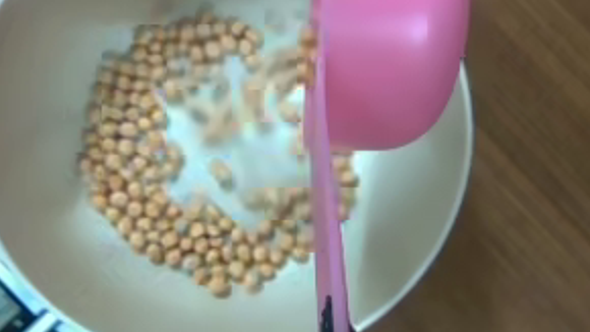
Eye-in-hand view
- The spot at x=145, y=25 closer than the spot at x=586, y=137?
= Yes.
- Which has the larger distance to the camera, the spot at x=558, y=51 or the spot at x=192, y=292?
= spot at x=558, y=51
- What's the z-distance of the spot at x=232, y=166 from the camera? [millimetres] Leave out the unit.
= 281
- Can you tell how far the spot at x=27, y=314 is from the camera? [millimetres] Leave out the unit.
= 283
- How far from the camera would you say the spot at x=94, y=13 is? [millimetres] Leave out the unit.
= 259
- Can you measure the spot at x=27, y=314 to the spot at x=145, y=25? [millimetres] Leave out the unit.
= 128
